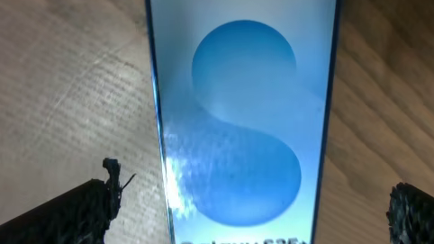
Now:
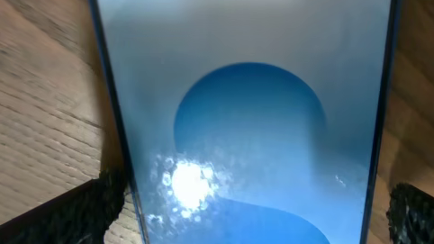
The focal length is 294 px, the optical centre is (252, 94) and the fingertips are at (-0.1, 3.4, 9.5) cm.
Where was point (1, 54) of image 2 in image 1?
[70, 10]
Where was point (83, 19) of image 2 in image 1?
out of view
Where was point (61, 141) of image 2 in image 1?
[104, 78]
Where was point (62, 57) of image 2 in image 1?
[114, 13]
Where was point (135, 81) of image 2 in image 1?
[168, 30]
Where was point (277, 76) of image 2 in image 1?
[265, 31]
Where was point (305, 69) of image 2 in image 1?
[283, 26]
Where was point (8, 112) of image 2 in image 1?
[68, 54]
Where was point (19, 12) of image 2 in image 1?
out of view
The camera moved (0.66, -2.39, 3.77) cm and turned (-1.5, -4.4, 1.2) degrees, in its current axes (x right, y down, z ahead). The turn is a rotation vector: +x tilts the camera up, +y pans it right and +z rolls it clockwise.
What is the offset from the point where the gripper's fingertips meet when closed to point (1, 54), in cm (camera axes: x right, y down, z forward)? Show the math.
Same point in image 1: (70, 10)
Lens distortion: small
Without the rotation = (70, 10) rotated by (1.5, 4.4, -1.2) degrees = (97, 9)
Disparity in x = 97 - 1 = 96 px
Pixels from centre = 97 - 252 = -155 px
Depth = (focal length · move right - pixels from centre · move ahead) / disparity = (294 · 0.66 - (-155) · 3.77) / 96 = (194.04 - (-584.35)) / 96 = 778.39 / 96 = 8.1 cm
Right of the camera = (x - centre x) · depth / focal length = (1 - 252) · 8.1 / 294 = -6.9 cm
Down from the camera = (y - centre y) · depth / focal length = (54 - 94) · 8.1 / 294 = -1.1 cm
Offset = (right, down, depth) - fingertips = (-6.9, -1.1, 8.1) - (-0.1, 3.4, 9.5) = (-6.8, -4.5, -1.4) cm
If I closed now, would that point be between the fingertips? no
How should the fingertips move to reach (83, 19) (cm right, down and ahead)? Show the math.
Same point in image 1: out of view, so can't triangulate
Depth ≈ 7.9 cm
Right of the camera = (x - centre x) · depth / focal length = (83 - 252) · 7.9 / 294 = -4.5 cm
Down from the camera = (y - centre y) · depth / focal length = (19 - 94) · 7.9 / 294 = -2.0 cm
Offset = (right, down, depth) - fingertips = (-4.5, -2.0, 7.9) - (-0.1, 3.4, 9.5) = (-4.4, -5.4, -1.6) cm
If I closed now, would that point be between the fingertips? no
